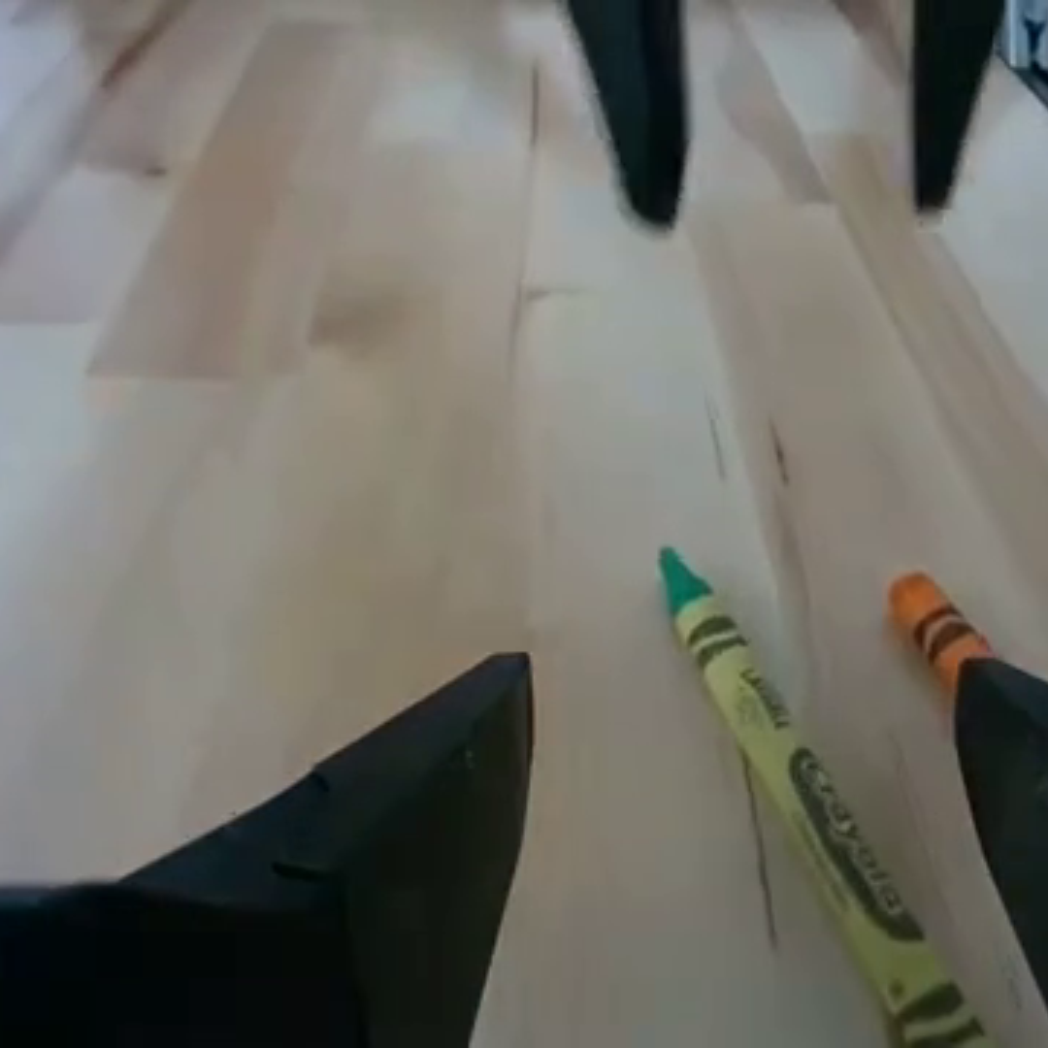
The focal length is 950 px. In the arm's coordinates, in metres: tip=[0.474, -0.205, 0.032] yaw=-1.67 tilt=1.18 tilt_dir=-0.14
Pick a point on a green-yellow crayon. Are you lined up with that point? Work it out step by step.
Green-yellow crayon: at (807, 784)
Going straight down, the gripper lands at: (717, 832)
Error right in the image: about 0.013 m
Error up in the image: about 0.005 m
Image right, in the arm's axes = (cos(yaw), sin(yaw)) = (cos(-1.67), sin(-1.67)) = (-0.099, -0.995)
Image up, in the arm's axes = (-sin(yaw), cos(yaw)) = (0.995, -0.099)
Move = error right * image right + error up * image up = 0.013 * (-0.099, -0.995) + 0.005 * (0.995, -0.099) = (0.004, -0.013) m
New position = tip + move = (0.474, -0.205) + (0.004, -0.013) = (0.478, -0.218) m
Distance to move = sqrt(0.004^2 + (-0.013)^2) = 0.014 m
Lined up (within 0.02 m)? 0.014 < 0.02, so yes
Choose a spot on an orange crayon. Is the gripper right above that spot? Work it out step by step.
Orange crayon: at (930, 621)
Going straight down, the gripper lands at: (717, 832)
Error right in the image: about 0.037 m
Error up in the image: about 0.037 m
Image right, in the arm's axes = (cos(yaw), sin(yaw)) = (cos(-1.67), sin(-1.67)) = (-0.099, -0.995)
Image up, in the arm's axes = (-sin(yaw), cos(yaw)) = (0.995, -0.099)
Move = error right * image right + error up * image up = 0.037 * (-0.099, -0.995) + 0.037 * (0.995, -0.099) = (0.033, -0.040) m
New position = tip + move = (0.474, -0.205) + (0.033, -0.040) = (0.507, -0.245) m
Distance to move = sqrt(0.033^2 + (-0.040)^2) = 0.052 m
Lined up (within 0.02 m)? 0.052 >= 0.02, so no
